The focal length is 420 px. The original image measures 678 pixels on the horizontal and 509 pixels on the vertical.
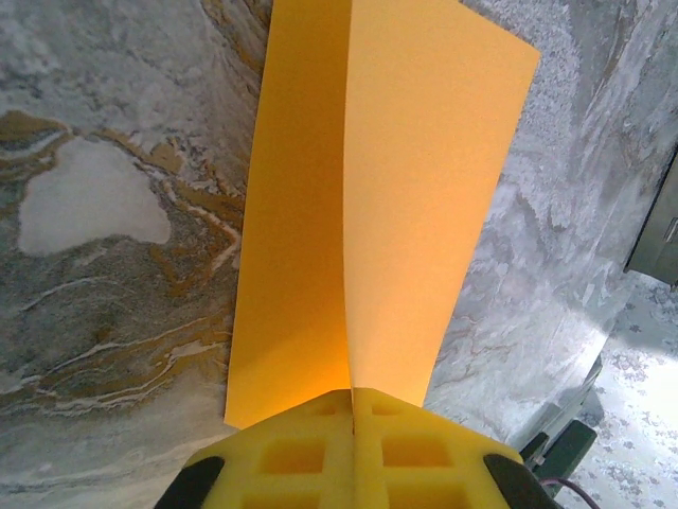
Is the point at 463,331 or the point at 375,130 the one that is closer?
the point at 375,130

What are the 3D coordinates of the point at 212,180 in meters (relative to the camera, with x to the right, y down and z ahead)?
(-0.024, -0.013, 0.075)

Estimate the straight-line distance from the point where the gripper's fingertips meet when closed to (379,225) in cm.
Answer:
4.4

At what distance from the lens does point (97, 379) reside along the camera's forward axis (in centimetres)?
7.6

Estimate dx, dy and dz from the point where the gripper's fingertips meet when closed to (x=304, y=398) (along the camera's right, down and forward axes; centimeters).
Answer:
(-1.1, 0.1, 1.2)

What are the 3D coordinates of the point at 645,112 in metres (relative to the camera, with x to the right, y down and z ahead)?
(0.172, -0.081, 0.235)

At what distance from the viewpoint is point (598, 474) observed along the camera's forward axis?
66.1 centimetres

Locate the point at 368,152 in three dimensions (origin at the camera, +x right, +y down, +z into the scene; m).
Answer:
(0.005, -0.022, 0.089)

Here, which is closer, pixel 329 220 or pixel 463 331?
pixel 329 220

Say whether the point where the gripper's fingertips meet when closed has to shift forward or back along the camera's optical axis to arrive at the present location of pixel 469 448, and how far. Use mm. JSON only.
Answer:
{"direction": "back", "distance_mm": 29}

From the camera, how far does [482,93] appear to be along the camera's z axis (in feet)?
0.37

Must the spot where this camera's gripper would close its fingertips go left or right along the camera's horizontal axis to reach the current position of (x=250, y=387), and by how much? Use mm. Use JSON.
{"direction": "left", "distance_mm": 24}

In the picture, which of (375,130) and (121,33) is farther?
(375,130)

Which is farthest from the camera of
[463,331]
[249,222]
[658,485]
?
[658,485]

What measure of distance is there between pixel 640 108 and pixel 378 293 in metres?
0.21

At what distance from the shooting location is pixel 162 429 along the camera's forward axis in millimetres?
92

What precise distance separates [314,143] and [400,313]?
0.07m

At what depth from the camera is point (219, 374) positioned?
0.316ft

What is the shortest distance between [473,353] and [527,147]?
0.10m

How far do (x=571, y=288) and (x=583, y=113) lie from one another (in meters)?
0.15

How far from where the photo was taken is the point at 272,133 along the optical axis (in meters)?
0.08

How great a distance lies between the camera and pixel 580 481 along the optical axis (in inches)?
26.86

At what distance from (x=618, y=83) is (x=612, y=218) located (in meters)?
0.13

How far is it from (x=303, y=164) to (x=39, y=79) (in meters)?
0.04

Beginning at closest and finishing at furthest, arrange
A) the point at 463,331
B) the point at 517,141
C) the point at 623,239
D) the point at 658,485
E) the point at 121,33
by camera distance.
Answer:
the point at 121,33 < the point at 517,141 < the point at 463,331 < the point at 623,239 < the point at 658,485

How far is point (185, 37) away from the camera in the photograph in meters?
0.06

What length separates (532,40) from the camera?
125 millimetres
